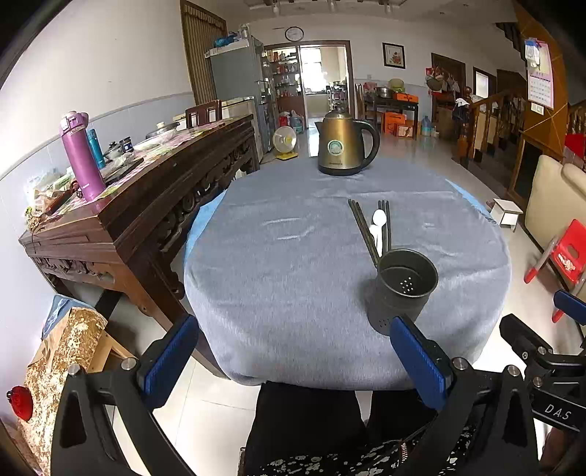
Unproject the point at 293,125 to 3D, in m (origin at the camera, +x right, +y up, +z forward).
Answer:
(0.013, 2.353, 3.747)

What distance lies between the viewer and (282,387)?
0.922 feet

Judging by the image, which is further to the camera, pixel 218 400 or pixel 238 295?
pixel 218 400

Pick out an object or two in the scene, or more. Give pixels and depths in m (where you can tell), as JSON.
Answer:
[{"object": "grey cloth", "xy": [293, 275], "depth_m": 0.394}, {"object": "brass kettle", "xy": [344, 147], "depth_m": 0.640}, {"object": "dark metal utensil holder", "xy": [403, 293]}, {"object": "carved wooden sideboard", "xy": [147, 190], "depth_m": 0.380}]

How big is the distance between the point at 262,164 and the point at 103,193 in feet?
8.153

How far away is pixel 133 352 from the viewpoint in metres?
0.887

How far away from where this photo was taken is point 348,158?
66.2cm

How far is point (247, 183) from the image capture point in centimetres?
72.1

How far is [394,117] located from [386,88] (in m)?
0.623

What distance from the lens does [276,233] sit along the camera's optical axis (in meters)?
0.490

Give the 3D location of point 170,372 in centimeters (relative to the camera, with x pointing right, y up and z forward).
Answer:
(-5.0, -4.9, 7.2)

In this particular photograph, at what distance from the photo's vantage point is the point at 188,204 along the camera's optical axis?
0.559 m

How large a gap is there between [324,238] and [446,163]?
3.086 meters

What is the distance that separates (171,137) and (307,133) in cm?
351.1

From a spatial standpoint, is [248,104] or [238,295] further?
[248,104]

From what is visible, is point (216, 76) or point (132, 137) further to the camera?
point (216, 76)

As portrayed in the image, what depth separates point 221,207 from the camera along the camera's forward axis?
603mm

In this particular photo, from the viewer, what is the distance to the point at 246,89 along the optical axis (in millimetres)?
2353
